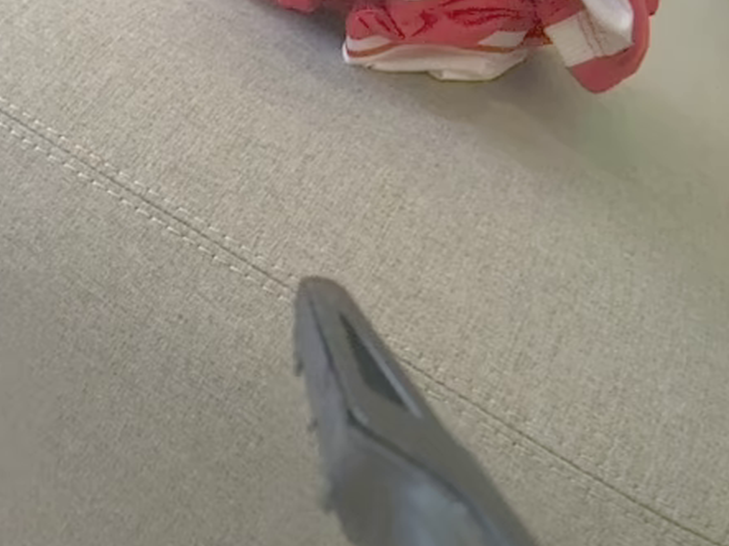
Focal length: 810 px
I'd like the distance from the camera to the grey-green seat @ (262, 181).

11.9 inches

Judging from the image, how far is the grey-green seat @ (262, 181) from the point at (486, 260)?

3.4 inches

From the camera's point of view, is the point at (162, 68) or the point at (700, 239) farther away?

The point at (700, 239)

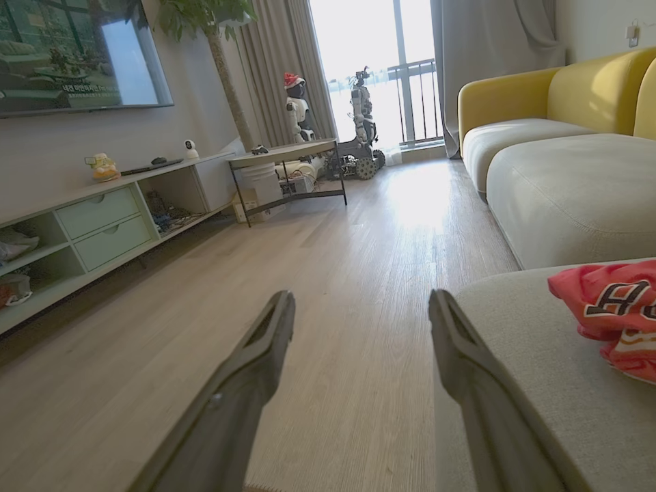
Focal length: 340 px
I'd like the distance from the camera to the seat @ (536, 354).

12.6 inches

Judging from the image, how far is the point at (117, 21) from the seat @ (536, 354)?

112.5 inches

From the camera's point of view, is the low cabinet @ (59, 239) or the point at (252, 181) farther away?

The point at (252, 181)

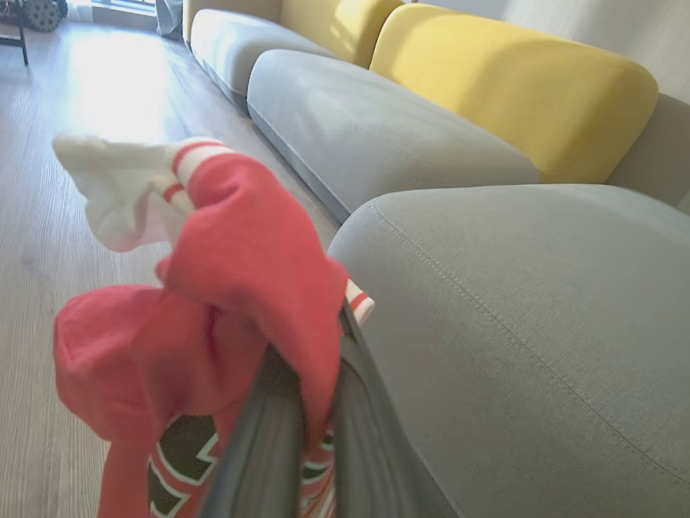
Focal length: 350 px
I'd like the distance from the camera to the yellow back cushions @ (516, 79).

45.0 inches

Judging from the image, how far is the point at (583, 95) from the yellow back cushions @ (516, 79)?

8.6 inches

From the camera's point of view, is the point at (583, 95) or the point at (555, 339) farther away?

The point at (583, 95)

